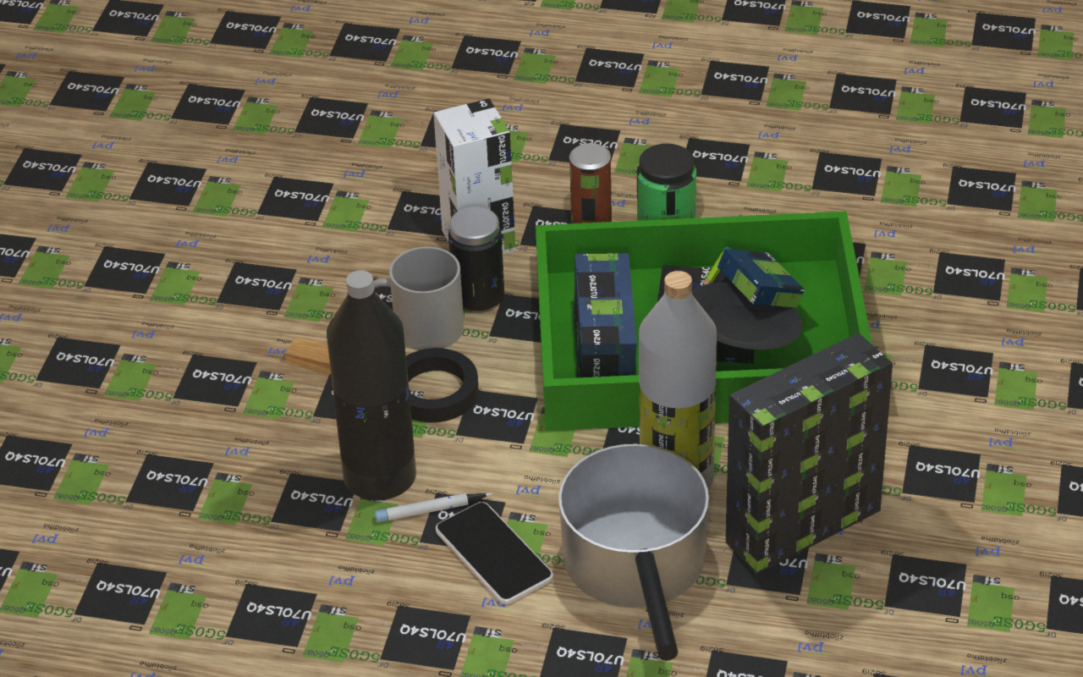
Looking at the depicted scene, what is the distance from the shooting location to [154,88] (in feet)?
12.082

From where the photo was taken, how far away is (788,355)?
10.590ft

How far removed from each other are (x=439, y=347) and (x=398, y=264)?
11.7 cm

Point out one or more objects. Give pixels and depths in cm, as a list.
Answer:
- bottle (371, 393): 295.1 cm
- marker (427, 506): 304.2 cm

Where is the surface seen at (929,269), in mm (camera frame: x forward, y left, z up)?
(3344, -502, 89)

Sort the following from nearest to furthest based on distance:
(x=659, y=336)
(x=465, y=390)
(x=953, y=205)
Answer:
(x=659, y=336)
(x=465, y=390)
(x=953, y=205)

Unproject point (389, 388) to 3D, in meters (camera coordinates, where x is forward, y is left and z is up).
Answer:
(2.957, 0.174, -0.058)

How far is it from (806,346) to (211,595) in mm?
813

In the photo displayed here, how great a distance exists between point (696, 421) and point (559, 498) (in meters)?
0.183

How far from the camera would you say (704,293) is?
10.565 ft

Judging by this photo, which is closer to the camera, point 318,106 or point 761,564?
point 761,564

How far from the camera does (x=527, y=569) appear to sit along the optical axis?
2.969 metres

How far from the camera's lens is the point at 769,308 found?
3221 millimetres

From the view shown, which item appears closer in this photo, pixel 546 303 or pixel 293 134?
pixel 546 303

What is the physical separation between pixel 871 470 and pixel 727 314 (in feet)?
1.086

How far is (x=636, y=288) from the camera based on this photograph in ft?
10.922

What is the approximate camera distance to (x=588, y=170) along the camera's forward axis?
10.865 ft

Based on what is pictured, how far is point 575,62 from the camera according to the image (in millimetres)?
3698
